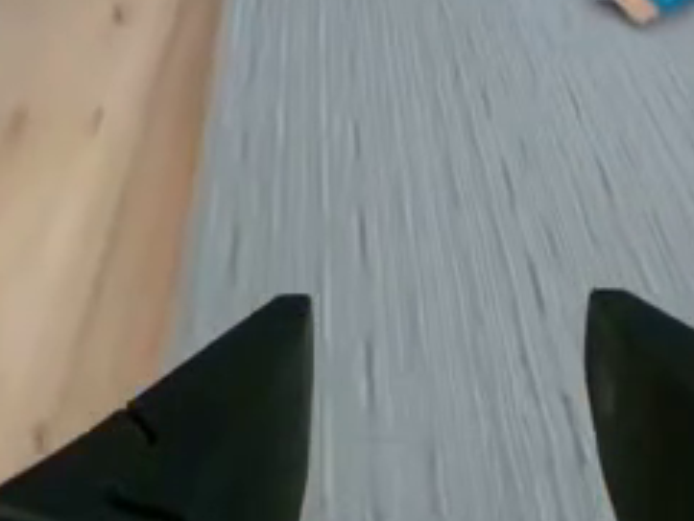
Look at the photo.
I'd like the distance from the camera to the point at (476, 283). Give it in centimetres.
About 30.6 cm.
How far into the scene is the point at (488, 332), counting from the camera? Give it in centimetres.
About 29.2 cm.
Between the point at (488, 332) and the point at (442, 332), what's the distance? Give it in centimetres.
About 1.5 cm.
Tell me how far into the scene the point at (643, 260) sits, measured from the camera. Give it in centimetres.
About 32.9 cm.
What is the distance between the camera and the point at (442, 332)? Give it in centimetres.
About 28.8 cm.
camera to the point at (568, 12) distance pls
Give it in centimetres.
About 46.6 cm.
